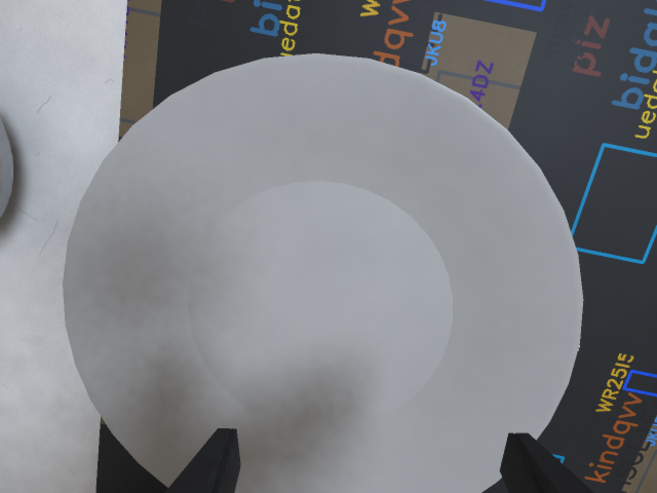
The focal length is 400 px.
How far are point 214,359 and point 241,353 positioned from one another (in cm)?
1.5

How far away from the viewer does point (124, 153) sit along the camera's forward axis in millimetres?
158

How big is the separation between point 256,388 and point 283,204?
95mm

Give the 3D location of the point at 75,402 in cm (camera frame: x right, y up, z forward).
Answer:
(-13.8, -8.5, 21.6)

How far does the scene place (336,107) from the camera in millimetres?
156

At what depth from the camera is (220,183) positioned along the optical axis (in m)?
0.174

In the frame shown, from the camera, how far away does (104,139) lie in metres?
0.182

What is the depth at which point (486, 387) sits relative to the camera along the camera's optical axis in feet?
0.610

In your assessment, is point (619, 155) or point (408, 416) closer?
point (619, 155)

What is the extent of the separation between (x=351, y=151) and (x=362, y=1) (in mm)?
60

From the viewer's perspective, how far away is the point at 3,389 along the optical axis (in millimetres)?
217

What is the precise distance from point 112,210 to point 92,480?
168 millimetres

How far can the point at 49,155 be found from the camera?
18.5 cm

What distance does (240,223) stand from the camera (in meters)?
0.182

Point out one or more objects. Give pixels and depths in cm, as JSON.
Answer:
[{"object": "plate", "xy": [323, 281], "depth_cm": 18.6}]

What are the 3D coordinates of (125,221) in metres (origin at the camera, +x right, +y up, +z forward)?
(-0.087, 0.011, 0.171)

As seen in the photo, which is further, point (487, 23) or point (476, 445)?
point (476, 445)

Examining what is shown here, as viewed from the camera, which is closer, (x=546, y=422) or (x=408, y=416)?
(x=546, y=422)
